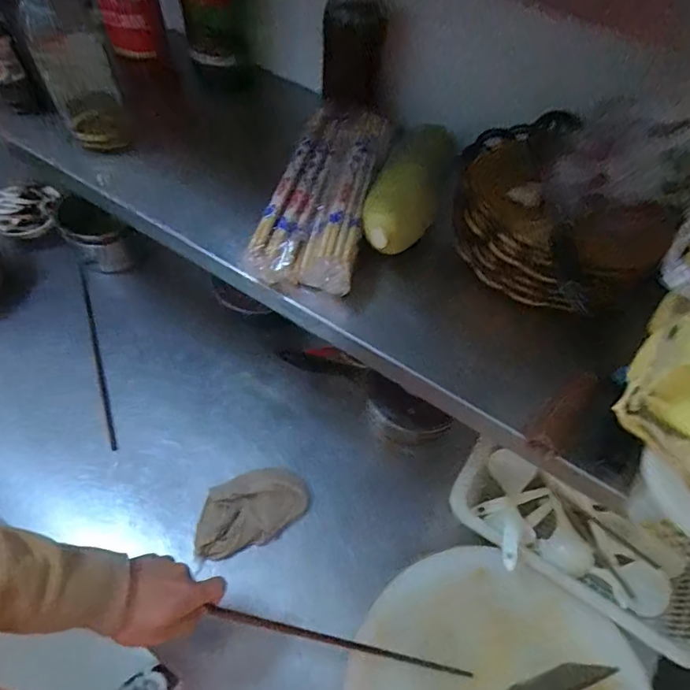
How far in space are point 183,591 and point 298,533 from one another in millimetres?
249

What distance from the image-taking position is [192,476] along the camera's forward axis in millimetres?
765

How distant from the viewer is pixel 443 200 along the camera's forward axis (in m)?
0.48

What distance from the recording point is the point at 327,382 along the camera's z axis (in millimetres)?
839

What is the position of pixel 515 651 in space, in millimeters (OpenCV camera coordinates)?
(216, 388, 624)

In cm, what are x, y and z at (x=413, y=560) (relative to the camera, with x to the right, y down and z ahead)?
(9.4, 29.6, 67.9)

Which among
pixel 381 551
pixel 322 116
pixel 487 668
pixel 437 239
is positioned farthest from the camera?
pixel 381 551

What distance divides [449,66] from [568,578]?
67.2cm

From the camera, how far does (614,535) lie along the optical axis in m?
0.74

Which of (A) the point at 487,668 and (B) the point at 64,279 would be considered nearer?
(A) the point at 487,668

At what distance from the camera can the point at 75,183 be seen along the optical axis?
52.7cm

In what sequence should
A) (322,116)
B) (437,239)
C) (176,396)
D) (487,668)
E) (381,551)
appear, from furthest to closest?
(176,396) → (381,551) → (487,668) → (322,116) → (437,239)

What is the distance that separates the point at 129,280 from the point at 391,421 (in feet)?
1.79

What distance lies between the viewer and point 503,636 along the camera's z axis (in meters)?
0.64

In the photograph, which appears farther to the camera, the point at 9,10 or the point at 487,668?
the point at 487,668

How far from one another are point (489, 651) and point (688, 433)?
486 millimetres

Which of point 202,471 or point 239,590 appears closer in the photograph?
point 239,590

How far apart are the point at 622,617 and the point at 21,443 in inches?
35.80

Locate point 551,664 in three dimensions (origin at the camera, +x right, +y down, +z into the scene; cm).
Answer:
(25.8, 39.9, 61.7)

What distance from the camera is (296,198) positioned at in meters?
0.49

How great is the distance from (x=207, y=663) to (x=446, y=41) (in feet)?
2.84

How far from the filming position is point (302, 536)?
2.372 feet

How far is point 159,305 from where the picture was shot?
0.88m
